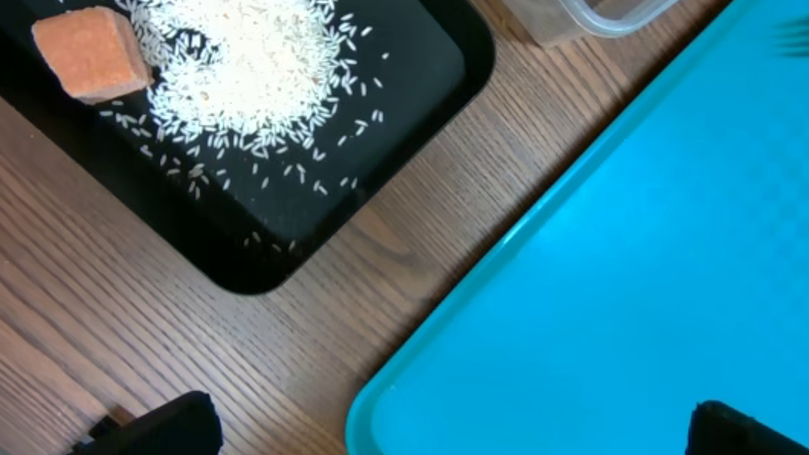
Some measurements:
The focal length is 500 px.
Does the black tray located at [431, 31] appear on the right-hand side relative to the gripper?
no
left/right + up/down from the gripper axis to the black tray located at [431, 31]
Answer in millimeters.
13 mm to the left, 58 mm up
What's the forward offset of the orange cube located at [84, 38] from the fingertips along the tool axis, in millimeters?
180 mm
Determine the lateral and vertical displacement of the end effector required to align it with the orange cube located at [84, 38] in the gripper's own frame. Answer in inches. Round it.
7 in to the left, 2 in up
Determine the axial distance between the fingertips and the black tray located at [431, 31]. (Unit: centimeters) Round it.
22 cm
